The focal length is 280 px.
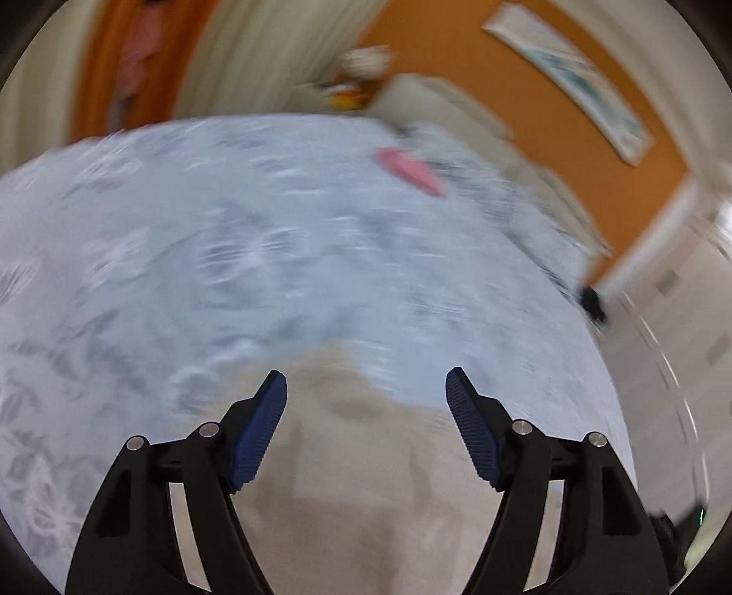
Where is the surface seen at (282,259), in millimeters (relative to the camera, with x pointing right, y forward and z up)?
(-89, 292, 41)

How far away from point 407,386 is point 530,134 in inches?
77.18

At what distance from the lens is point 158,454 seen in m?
0.057

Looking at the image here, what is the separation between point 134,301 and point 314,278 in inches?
7.34

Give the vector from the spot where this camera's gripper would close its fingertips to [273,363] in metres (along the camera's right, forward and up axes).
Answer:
(-0.072, 0.081, -0.017)

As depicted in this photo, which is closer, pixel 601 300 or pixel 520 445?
pixel 520 445

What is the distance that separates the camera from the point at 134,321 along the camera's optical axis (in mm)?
159

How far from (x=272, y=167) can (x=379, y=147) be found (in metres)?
0.653

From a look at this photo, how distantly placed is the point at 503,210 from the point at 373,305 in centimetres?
122.6

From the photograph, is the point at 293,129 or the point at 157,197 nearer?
the point at 157,197

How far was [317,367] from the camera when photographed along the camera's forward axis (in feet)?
0.748

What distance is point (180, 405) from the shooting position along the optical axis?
0.148 meters

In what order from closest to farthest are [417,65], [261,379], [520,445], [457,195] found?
1. [520,445]
2. [261,379]
3. [457,195]
4. [417,65]

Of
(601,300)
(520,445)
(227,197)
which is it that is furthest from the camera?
(601,300)

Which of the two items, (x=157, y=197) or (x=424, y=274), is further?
(x=424, y=274)

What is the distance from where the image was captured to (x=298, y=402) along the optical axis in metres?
0.197

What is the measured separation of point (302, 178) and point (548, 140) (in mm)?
1867

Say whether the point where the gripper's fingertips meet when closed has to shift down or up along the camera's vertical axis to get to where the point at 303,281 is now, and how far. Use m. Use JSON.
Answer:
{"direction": "up", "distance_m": 0.051}

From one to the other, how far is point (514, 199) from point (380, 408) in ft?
4.686

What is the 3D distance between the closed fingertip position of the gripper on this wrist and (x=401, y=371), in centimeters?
16.3

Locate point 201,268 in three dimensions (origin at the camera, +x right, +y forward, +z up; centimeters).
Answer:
(-14.9, 22.5, 2.7)

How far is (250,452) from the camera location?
0.230 feet

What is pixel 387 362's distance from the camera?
11.07 inches

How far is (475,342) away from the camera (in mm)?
405

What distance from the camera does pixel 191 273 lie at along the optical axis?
0.215m

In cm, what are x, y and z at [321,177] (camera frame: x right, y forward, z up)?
(-8.1, 48.6, 22.2)

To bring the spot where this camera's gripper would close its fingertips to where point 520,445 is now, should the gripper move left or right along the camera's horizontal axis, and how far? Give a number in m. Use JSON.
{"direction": "right", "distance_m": 0.043}
